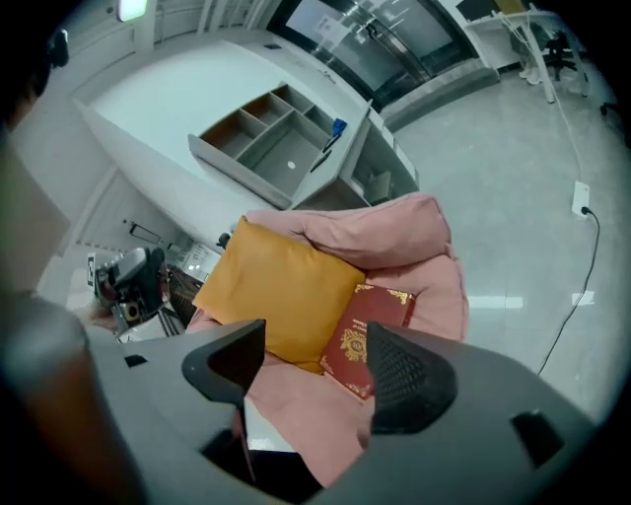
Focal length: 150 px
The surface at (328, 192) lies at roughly 0.555 metres from the camera.
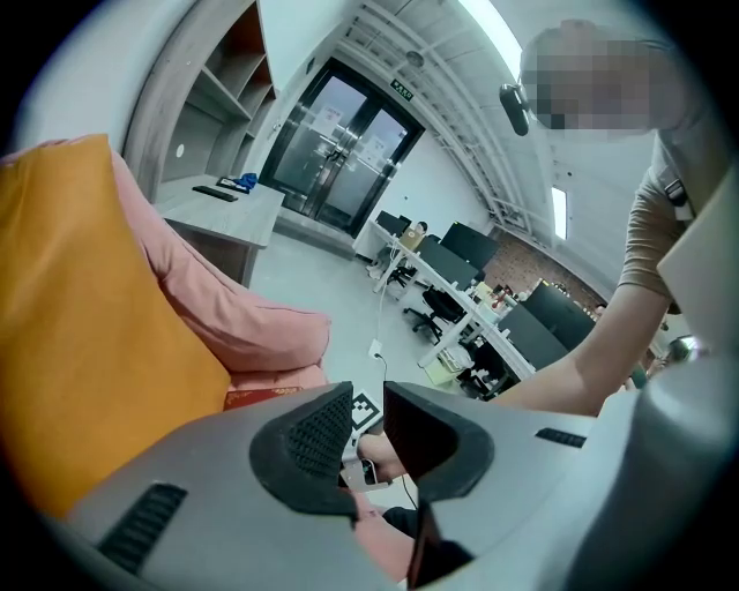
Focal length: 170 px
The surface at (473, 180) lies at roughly 2.956 metres from the camera.
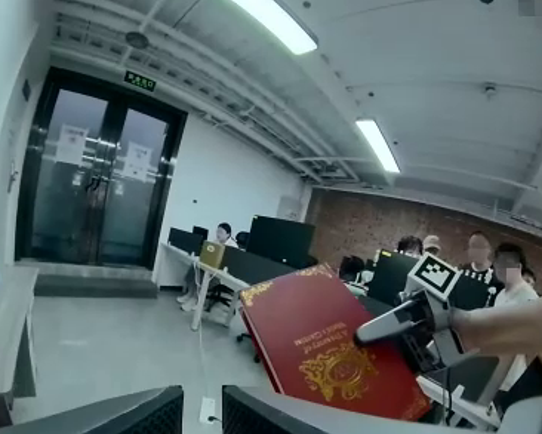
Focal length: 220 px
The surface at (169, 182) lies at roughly 2.976 metres from the camera.
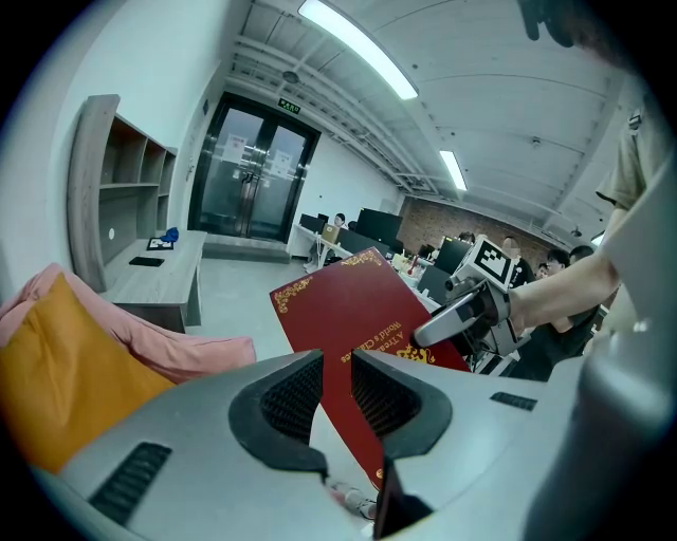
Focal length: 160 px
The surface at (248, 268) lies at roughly 2.322 metres from the camera.
